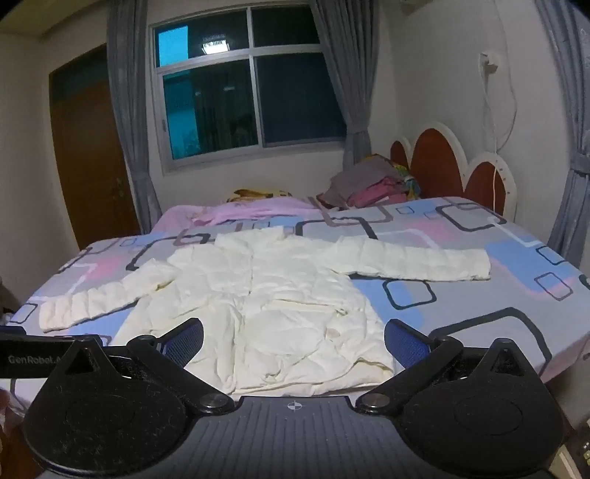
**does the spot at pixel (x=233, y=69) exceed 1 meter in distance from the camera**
Yes.

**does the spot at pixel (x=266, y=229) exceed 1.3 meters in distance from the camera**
No.

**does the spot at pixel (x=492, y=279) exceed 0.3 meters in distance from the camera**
Yes.

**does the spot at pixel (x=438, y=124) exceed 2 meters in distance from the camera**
No.

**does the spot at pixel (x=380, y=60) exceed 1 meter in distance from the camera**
Yes.

